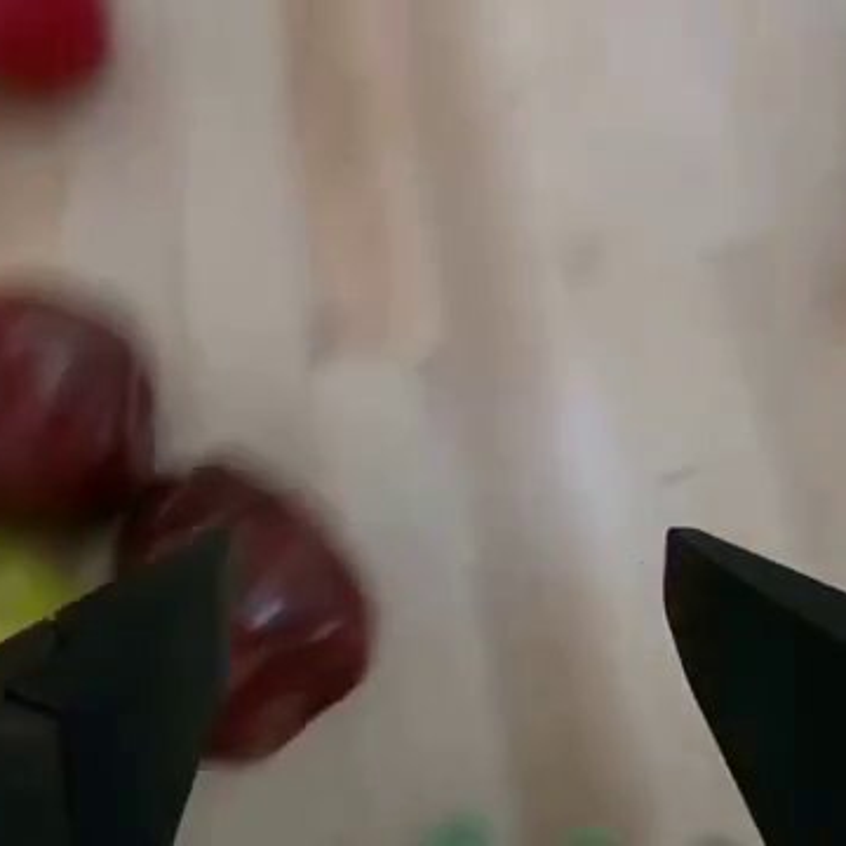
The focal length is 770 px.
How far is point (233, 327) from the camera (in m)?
0.28
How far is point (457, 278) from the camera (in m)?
0.29
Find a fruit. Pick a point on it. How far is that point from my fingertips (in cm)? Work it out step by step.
Where the fingertips would meet: pixel (458, 558), depth ≈ 10.9 cm
Fruit: pixel (299, 642), depth ≈ 18.6 cm
Forward = object depth - fingertip depth = 18.6 - 10.9 = 7.7 cm
Right of the fingertips ≈ -3.1 cm
Down from the fingertips ≈ 3.4 cm
Distance = √(forward² + right² + down²) = √(7.7² + (-3.1)² + 3.4²) = 9.0 cm
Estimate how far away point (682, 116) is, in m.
0.30
